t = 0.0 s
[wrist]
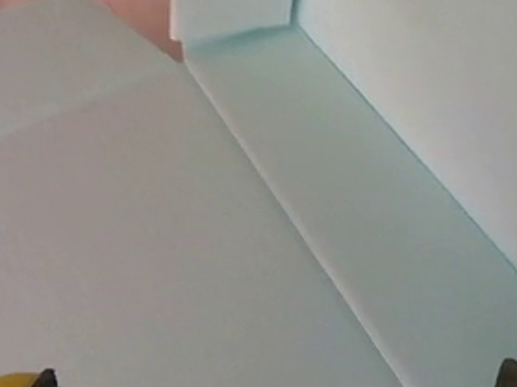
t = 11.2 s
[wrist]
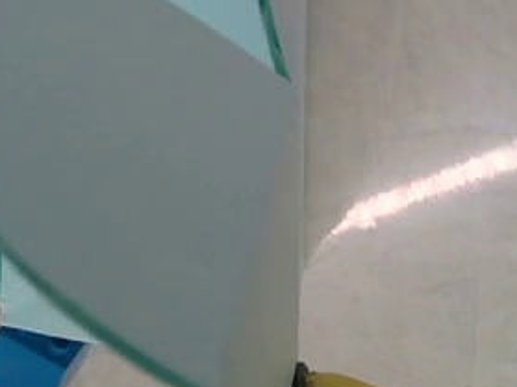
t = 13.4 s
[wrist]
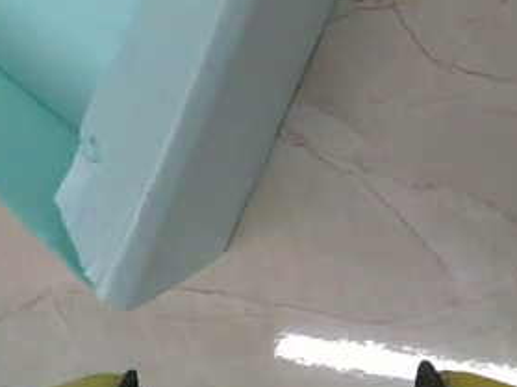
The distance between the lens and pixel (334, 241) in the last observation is 0.164m.
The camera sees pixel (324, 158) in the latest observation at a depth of 0.163m.
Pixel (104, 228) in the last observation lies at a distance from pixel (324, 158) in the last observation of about 0.050m.
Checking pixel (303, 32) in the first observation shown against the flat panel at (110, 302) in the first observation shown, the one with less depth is the flat panel at (110, 302) in the first observation shown.
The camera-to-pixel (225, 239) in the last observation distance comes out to 0.177m.
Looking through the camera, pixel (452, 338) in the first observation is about 0.167m away.
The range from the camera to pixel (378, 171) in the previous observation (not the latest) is 0.241m.
